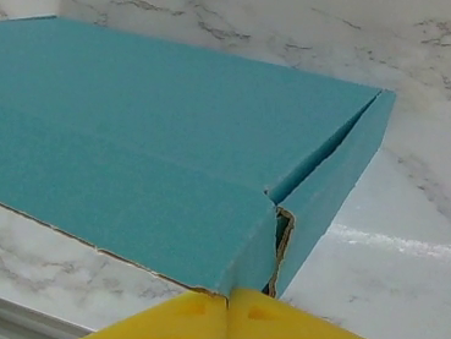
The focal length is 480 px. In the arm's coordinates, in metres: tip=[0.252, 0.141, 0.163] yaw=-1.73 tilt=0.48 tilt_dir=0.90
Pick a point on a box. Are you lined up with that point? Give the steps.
Box: pixel (78, 122)
Where the gripper would land: (264, 265)
Error right in the image: about -0.056 m
Error up in the image: about 0.027 m
Image right, in the arm's axes = (cos(yaw), sin(yaw)) = (cos(-1.73), sin(-1.73)) = (-0.159, -0.987)
Image up, in the arm's axes = (-sin(yaw), cos(yaw)) = (0.987, -0.159)
Move = error right * image right + error up * image up = -0.056 * (-0.159, -0.987) + 0.027 * (0.987, -0.159) = (0.036, 0.051) m
Goal = tip + move = (0.252, 0.141) + (0.036, 0.051) = (0.288, 0.192) m
Distance to move = sqrt(0.036^2 + 0.051^2) = 0.062 m
Lined up (within 0.02 m)? 0.062 >= 0.02, so no
